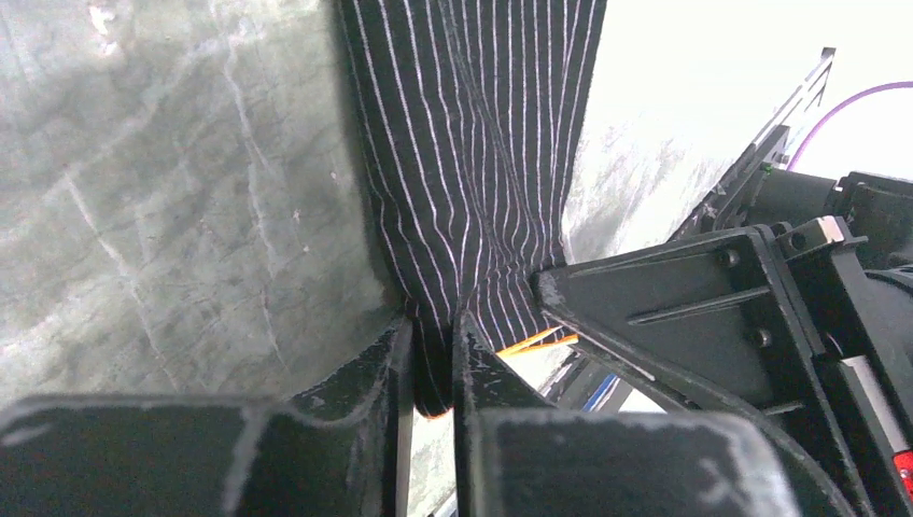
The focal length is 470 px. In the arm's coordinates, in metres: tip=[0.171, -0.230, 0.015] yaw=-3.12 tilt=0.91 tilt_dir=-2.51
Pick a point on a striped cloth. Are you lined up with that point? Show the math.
Striped cloth: pixel (474, 69)
Where the gripper would land, going straight down: (436, 315)
Error right in the image ≈ 0.018 m
Error up in the image ≈ 0.074 m
Image right, in the arm's axes = (cos(yaw), sin(yaw)) = (cos(-3.12), sin(-3.12)) = (-1.000, -0.022)
Image up, in the arm's axes = (-sin(yaw), cos(yaw)) = (0.022, -1.000)
Move = error right × image right + error up × image up = 0.018 × (-1.000, -0.022) + 0.074 × (0.022, -1.000) = (-0.016, -0.074) m
Target = tip + move = (0.171, -0.230) + (-0.016, -0.074) = (0.155, -0.304) m
Distance to move = √((-0.016)² + (-0.074)²) = 0.076 m
Lined up (within 0.02 m)? 0.076 ≥ 0.02, so no
